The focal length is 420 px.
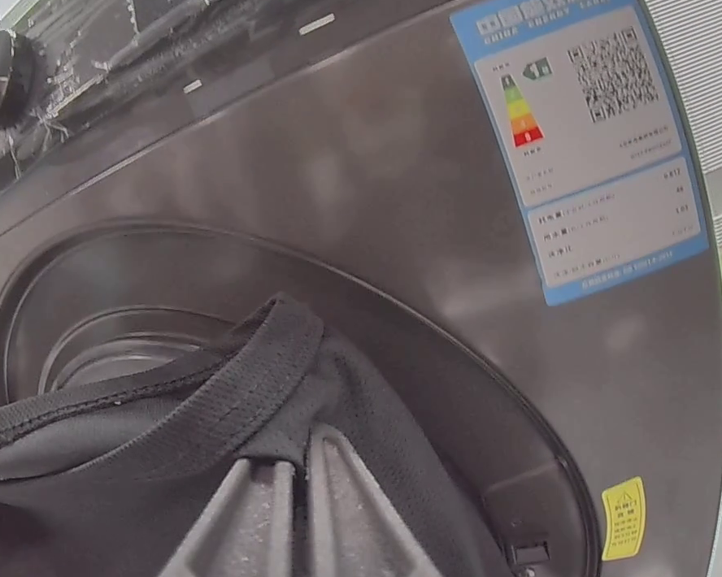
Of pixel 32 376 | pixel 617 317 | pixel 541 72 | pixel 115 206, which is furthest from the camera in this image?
pixel 32 376

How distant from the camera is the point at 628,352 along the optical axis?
15.7 centimetres

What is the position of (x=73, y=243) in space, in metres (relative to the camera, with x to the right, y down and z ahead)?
(-0.163, -0.021, 0.206)

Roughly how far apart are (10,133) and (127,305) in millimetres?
125

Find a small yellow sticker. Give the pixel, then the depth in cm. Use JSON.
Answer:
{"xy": [621, 517], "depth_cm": 18.1}

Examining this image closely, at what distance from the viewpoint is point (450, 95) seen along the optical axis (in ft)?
0.456

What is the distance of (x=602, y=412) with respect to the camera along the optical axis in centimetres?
16.8

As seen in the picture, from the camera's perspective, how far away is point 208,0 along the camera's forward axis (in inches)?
5.27

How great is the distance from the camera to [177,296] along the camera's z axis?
0.205 meters

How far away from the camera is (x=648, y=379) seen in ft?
0.521

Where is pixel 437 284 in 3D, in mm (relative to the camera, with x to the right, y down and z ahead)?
(30, -1, 165)

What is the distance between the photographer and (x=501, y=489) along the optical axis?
20.0 centimetres

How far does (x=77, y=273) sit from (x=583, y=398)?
267 mm

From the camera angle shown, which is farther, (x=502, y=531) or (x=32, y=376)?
(x=32, y=376)

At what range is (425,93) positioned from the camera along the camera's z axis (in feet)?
0.460

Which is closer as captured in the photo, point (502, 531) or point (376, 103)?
point (376, 103)

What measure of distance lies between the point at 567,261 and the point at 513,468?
10.2 centimetres

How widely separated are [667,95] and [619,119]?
2.1cm
